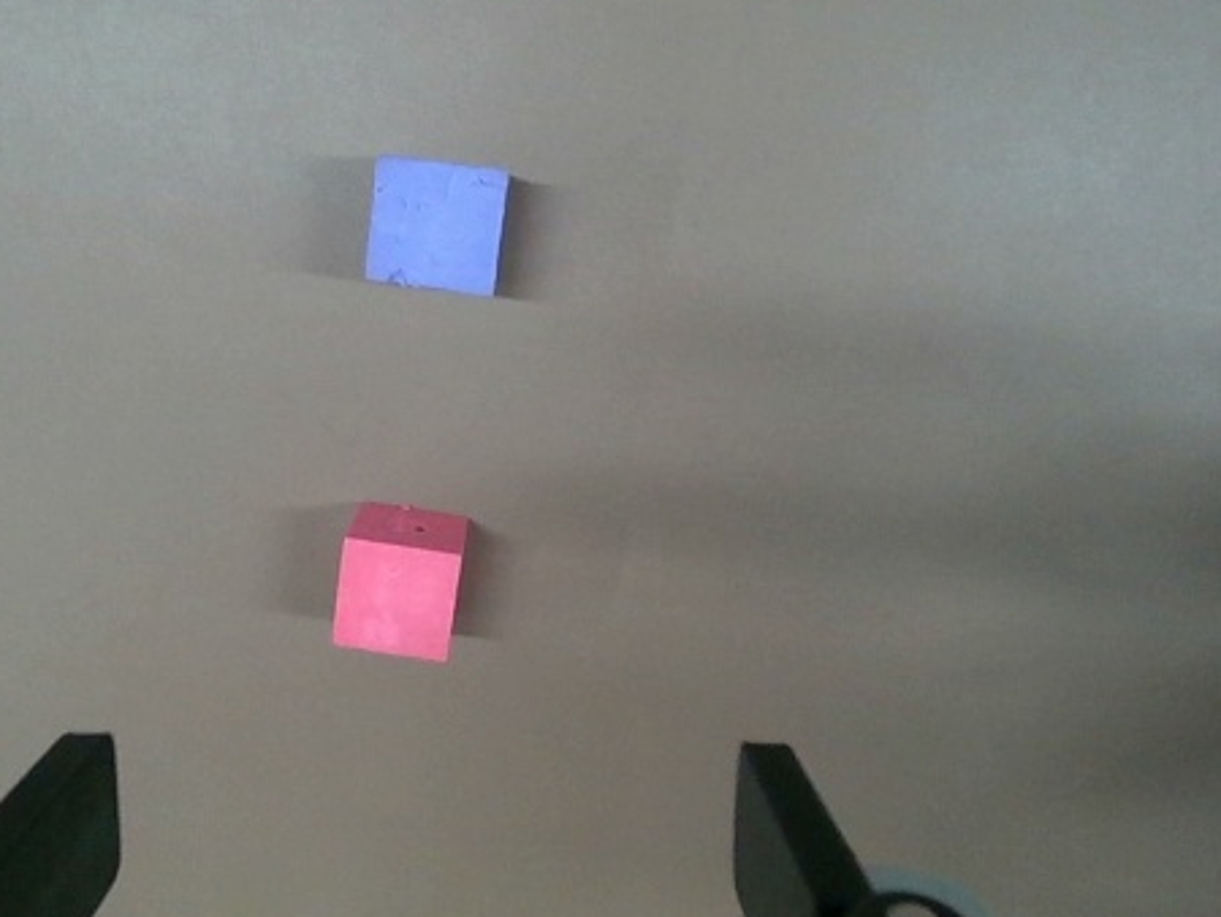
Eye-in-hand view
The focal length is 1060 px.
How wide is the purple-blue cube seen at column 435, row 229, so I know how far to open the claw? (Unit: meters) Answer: Looks like 0.064 meters.
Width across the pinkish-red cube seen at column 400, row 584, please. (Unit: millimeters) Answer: Something like 63 millimeters.
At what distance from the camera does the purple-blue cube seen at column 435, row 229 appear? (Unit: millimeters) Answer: About 491 millimeters.
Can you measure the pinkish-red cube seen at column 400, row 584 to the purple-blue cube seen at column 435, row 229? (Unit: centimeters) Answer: Estimated: 17.8 centimeters.
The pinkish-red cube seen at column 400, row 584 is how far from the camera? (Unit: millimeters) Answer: It's about 529 millimeters away.
